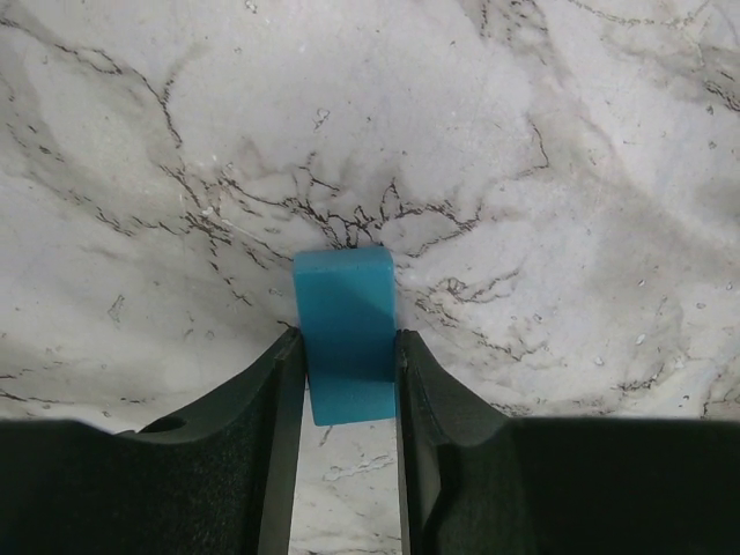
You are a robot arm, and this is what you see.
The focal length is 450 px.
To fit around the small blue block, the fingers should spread 2.7 centimetres.
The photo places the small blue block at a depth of 12.9 centimetres.
